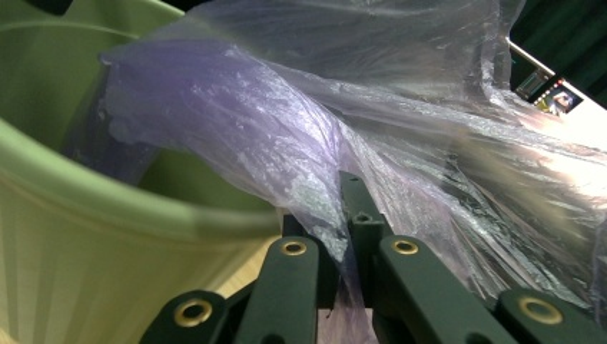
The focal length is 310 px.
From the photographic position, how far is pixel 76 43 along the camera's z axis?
220mm

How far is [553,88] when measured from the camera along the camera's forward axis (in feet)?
5.058

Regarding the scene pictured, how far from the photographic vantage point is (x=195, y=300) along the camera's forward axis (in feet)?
0.195

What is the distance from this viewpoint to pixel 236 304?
0.061m

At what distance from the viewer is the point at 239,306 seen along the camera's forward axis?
0.202ft

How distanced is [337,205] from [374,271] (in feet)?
0.072

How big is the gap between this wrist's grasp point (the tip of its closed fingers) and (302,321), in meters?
0.066

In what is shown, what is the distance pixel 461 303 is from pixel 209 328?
44 millimetres

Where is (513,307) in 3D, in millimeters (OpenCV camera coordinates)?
(37, 24, 54)

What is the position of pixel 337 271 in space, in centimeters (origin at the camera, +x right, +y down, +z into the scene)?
(0.9, 2.5, 7.9)

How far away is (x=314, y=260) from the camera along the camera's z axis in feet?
0.212

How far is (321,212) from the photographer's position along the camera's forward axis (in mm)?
87

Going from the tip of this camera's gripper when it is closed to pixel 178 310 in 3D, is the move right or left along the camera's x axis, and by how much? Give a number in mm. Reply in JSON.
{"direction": "left", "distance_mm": 32}

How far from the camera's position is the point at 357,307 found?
7.7cm

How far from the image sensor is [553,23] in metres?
1.683

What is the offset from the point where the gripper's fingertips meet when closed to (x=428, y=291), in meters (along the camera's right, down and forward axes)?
(0.014, 0.013, -0.056)

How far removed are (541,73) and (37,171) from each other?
2.028 metres

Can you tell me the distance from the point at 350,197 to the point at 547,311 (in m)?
0.050

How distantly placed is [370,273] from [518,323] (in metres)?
0.032

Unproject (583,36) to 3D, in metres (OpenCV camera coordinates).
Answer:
(1.492, -0.724, 1.642)
